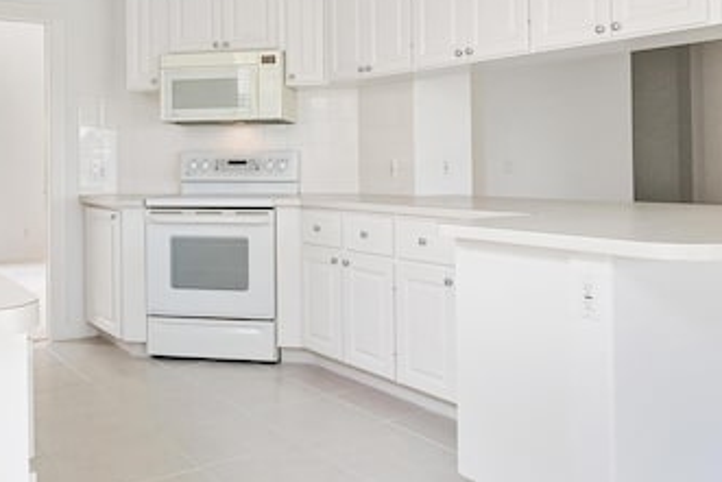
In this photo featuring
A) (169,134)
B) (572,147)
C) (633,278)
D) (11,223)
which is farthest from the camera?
(11,223)

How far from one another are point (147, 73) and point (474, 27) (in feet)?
6.77

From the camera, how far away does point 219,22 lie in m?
4.31

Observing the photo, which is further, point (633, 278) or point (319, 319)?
point (319, 319)

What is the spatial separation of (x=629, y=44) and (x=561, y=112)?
14.1 ft

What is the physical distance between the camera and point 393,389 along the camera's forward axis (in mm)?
3634

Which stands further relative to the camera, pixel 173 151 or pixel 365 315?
pixel 173 151

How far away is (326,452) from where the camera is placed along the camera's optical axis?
117 inches

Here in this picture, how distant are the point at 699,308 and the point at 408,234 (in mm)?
1320

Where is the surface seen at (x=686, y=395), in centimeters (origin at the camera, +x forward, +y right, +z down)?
(223, 86, 41)

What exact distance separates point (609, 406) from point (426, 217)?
133 cm

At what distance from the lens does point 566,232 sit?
2.08 metres

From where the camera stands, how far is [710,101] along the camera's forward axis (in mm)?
7350

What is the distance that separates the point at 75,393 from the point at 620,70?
17.2 feet

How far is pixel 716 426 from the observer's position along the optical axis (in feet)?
7.59

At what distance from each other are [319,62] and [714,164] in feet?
15.2

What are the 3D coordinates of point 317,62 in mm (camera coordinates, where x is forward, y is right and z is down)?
(4212, -241, -980)

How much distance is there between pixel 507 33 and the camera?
3.15 metres

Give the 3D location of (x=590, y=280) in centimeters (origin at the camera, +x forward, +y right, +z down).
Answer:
(206, 57, 9)

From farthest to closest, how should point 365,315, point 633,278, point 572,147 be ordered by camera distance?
point 572,147 > point 365,315 > point 633,278

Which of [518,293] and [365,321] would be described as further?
[365,321]

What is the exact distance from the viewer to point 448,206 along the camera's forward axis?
331cm

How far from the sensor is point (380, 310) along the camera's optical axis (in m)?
3.56
